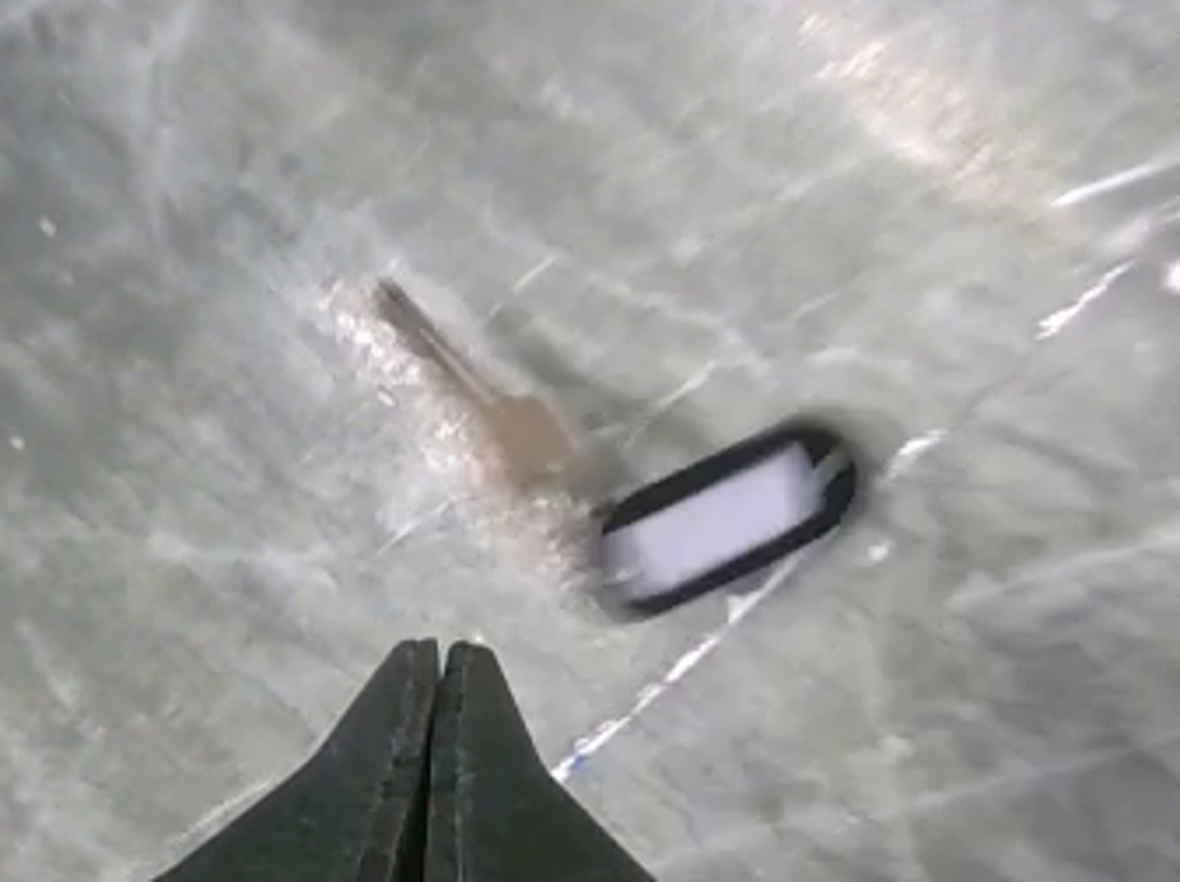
In terms of the image's left and right, which way does the black-rimmed white tag go to reach the small key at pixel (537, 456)?
[A] left
[B] right
Answer:
A
Can you tell me if the black-rimmed white tag is narrow enough for a gripper that opens to 4.1 cm?
[A] Yes
[B] No
Answer:
A
